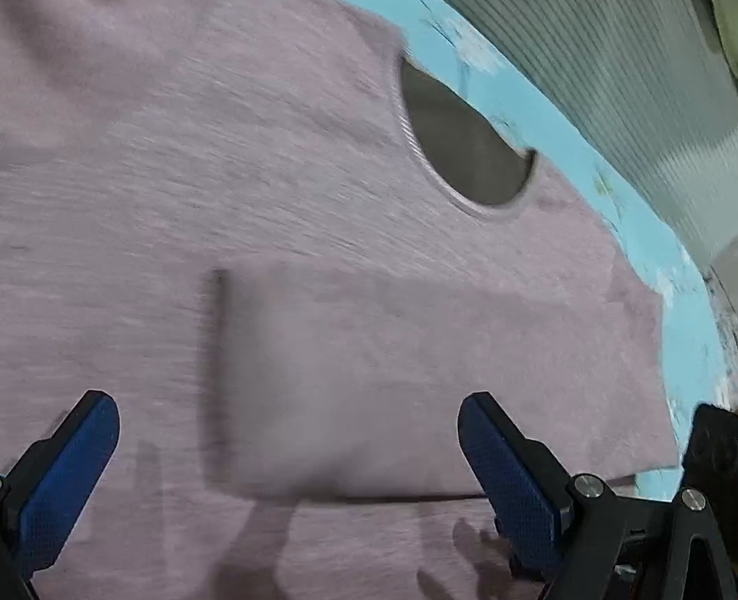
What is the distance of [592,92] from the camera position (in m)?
0.369

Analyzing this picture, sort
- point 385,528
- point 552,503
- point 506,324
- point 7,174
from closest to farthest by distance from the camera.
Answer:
point 552,503, point 7,174, point 385,528, point 506,324

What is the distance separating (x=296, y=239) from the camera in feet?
0.612

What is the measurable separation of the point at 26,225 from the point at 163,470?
0.097 metres

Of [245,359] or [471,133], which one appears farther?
[471,133]

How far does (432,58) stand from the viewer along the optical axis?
1.020 ft

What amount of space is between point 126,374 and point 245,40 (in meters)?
0.192

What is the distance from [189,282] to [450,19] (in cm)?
34.3

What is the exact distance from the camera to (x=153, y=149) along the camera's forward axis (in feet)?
0.506

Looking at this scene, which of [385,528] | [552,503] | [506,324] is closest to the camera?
[552,503]

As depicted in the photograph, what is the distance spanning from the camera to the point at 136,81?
157mm

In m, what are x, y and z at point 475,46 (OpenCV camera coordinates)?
(0.107, -0.226, 0.335)

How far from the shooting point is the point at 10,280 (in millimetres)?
105

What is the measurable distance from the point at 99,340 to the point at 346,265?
0.371ft

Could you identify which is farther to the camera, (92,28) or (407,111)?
(407,111)

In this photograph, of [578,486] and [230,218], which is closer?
[578,486]

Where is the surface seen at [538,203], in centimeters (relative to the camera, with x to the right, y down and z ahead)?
(13.7, -7.3, 31.7)

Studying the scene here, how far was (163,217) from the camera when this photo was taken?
14.9 cm

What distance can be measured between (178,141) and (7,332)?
108mm

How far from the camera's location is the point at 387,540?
0.532 ft

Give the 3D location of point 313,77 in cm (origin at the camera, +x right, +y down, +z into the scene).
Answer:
(-2.9, -13.0, 22.6)

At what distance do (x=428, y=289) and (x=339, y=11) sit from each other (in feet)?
0.666

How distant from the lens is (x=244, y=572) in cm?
12.4
